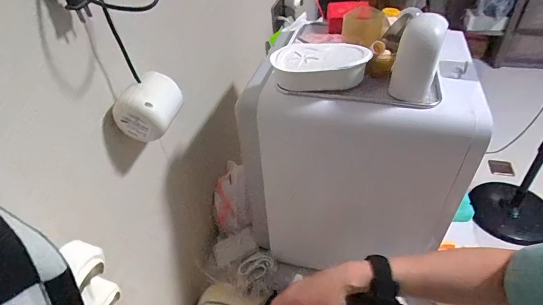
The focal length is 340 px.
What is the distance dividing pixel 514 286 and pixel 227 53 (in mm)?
846

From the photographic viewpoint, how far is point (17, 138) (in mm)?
536

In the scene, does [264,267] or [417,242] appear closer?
[417,242]

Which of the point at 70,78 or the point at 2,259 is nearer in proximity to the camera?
the point at 2,259

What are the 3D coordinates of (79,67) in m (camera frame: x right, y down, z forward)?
(-0.218, -0.097, 0.380)

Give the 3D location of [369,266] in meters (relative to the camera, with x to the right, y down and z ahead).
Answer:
(0.130, 0.151, 0.444)

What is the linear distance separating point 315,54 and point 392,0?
171.6 centimetres

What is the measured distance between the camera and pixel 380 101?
455 mm

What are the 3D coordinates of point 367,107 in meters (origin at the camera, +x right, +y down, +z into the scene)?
(0.130, -0.061, 0.456)

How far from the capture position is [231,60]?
1004 mm

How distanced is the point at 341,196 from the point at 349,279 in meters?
0.181

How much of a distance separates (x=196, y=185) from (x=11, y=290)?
550 mm

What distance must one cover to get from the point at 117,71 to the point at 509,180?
1990mm

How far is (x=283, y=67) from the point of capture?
454 millimetres

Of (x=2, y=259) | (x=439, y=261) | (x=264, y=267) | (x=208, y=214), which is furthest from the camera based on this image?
(x=208, y=214)

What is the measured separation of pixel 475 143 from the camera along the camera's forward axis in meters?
0.445

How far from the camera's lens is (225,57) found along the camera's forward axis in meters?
0.990

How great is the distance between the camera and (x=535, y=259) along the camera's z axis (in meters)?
0.384

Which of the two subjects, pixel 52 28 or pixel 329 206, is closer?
pixel 52 28

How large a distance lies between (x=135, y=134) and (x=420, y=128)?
0.382 m

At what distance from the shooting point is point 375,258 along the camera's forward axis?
45.6cm

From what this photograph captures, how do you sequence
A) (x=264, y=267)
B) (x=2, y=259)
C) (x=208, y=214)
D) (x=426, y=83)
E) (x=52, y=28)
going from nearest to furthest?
(x=2, y=259), (x=52, y=28), (x=426, y=83), (x=264, y=267), (x=208, y=214)

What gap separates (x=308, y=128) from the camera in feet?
1.621
